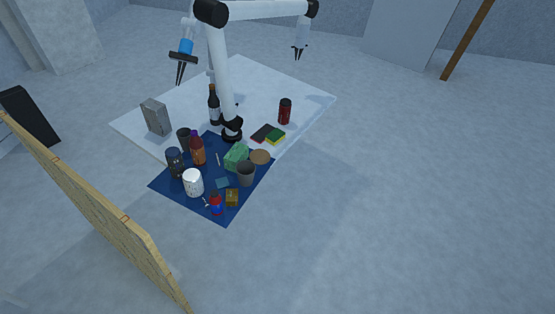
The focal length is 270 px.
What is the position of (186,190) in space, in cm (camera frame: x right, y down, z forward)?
(-37.2, 13.7, 111.4)

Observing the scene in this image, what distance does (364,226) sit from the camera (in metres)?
1.814

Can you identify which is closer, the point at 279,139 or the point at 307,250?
the point at 279,139

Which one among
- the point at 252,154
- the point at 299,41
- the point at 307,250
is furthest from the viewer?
the point at 307,250

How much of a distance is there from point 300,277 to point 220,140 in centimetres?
89.5

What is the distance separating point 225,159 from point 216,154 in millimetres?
118

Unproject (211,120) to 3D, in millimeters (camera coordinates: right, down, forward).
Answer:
(-346, -189, 1425)

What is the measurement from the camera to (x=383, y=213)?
6.220ft

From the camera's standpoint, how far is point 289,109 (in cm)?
141.7

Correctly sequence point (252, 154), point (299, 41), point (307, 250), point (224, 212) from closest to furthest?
point (224, 212), point (252, 154), point (299, 41), point (307, 250)

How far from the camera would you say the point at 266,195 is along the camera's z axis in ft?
6.307

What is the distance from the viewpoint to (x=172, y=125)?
1422 mm

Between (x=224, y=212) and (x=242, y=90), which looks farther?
(x=242, y=90)

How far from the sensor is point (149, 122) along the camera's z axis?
4.335ft

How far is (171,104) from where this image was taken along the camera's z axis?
1534 millimetres

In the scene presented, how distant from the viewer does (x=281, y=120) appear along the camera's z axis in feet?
4.797

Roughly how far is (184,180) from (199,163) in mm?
183

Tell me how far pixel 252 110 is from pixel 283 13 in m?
0.551

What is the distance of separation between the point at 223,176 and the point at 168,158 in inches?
9.72

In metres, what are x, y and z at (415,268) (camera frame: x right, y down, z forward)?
(0.830, 0.673, 1.648)

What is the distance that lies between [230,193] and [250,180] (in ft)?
0.326

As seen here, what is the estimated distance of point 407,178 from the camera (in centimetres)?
212.9
